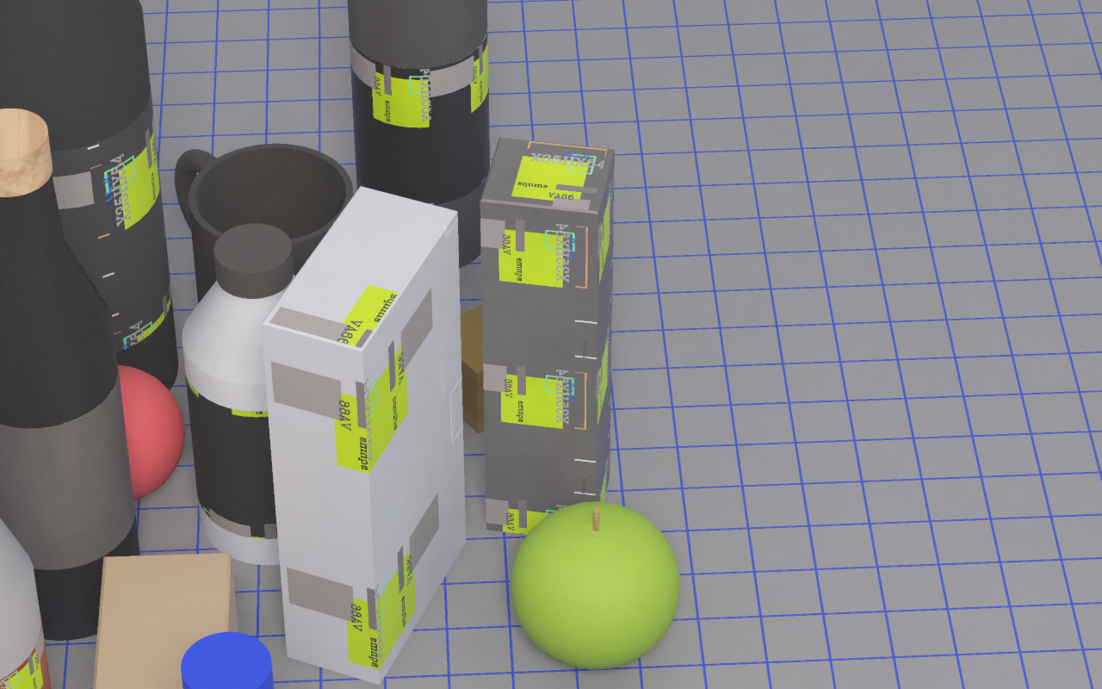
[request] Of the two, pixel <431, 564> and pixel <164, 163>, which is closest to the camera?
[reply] pixel <431, 564>
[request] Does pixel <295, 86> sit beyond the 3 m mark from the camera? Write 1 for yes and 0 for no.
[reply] 0
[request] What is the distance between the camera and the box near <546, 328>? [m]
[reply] 1.27 m
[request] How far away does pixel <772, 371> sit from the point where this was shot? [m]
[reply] 1.43 m
